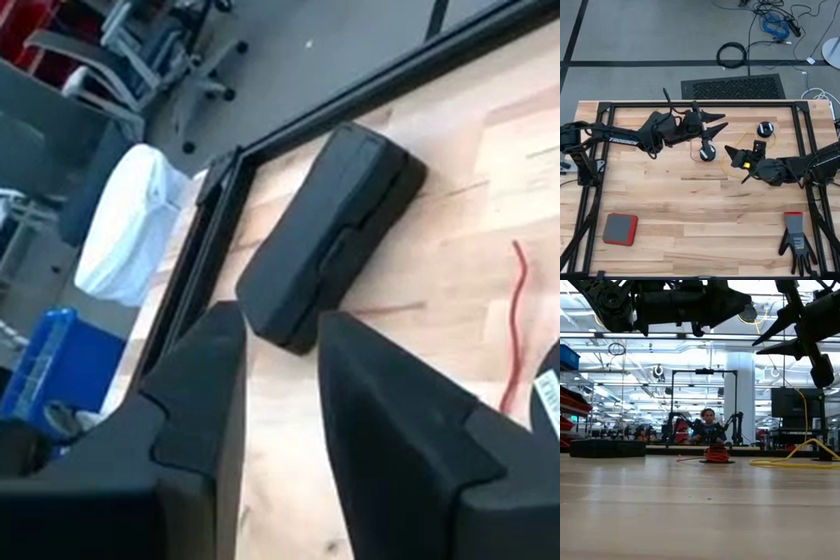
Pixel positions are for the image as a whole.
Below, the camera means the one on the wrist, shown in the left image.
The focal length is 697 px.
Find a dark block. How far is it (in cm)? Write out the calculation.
Pixel: (329, 234)
Edge pixels: (262, 339), (388, 139)
Span in the image = √((388 - 262)² + (339 - 139)²) = 236 px
Real span ≈ 15.6 cm
Distance = focal length · real span / span in the image = 697 · 15.6 / 236 = 46.1 cm
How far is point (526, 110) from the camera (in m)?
0.402
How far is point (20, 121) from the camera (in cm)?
310.1
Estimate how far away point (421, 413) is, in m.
0.071
